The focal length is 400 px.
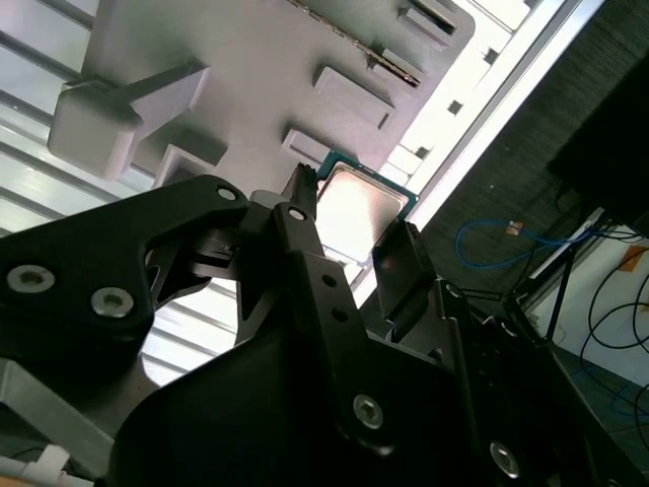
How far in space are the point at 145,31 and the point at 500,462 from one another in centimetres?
30.1

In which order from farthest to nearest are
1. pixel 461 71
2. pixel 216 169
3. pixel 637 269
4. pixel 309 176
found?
pixel 637 269 > pixel 216 169 > pixel 461 71 > pixel 309 176

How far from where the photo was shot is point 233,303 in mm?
384

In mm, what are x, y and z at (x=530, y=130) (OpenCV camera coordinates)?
(593, -318, 1140)

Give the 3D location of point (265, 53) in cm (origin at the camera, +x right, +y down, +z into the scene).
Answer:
(-3.9, -12.6, 26.7)

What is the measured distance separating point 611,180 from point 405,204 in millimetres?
1101

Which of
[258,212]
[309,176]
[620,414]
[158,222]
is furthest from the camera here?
[620,414]

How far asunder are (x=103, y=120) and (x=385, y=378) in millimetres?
145

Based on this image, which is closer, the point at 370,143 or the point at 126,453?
the point at 126,453

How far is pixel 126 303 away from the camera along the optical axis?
0.07 meters

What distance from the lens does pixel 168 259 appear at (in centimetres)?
9.6

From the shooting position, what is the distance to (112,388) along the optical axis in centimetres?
6.4

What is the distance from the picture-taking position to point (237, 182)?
31.5 centimetres

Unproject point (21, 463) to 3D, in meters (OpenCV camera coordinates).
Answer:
(-0.623, 0.458, 0.821)

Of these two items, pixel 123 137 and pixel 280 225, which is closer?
pixel 280 225

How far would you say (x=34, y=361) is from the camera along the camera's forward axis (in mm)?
61

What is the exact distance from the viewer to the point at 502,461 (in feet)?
0.22

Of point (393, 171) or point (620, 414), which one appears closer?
point (393, 171)

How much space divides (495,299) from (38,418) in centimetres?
137.6

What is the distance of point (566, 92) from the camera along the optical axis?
42.82 inches

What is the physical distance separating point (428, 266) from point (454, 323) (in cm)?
3.5

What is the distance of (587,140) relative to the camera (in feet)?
3.65

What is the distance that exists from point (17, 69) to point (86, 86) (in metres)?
0.18
